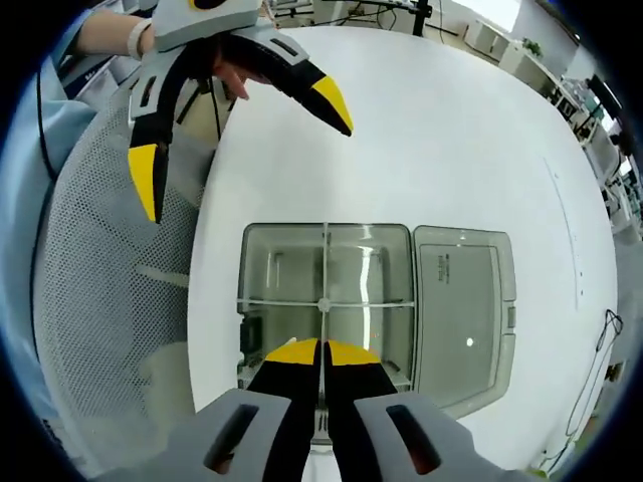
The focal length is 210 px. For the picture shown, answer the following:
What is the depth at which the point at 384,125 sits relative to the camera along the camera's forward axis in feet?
0.714

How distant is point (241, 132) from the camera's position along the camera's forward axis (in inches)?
8.88

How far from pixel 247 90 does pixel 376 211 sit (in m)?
0.277

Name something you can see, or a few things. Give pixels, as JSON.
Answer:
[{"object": "clear divider", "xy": [324, 271]}]

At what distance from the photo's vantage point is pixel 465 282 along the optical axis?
142 millimetres

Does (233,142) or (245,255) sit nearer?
(245,255)

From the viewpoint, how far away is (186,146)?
187 mm

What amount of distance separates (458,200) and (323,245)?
15.2 cm

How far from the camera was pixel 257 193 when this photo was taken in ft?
0.654

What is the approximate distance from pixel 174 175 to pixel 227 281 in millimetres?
135

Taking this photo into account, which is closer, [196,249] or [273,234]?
[273,234]

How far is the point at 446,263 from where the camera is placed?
14.6 cm

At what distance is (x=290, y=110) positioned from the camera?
231 mm

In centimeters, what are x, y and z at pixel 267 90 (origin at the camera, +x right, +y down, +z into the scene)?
(-8.1, -23.1, 24.8)

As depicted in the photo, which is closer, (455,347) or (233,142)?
(455,347)

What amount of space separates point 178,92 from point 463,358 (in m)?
0.294

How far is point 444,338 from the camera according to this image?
13.1 cm

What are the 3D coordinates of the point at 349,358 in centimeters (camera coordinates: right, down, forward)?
(1.2, 5.0, 8.4)
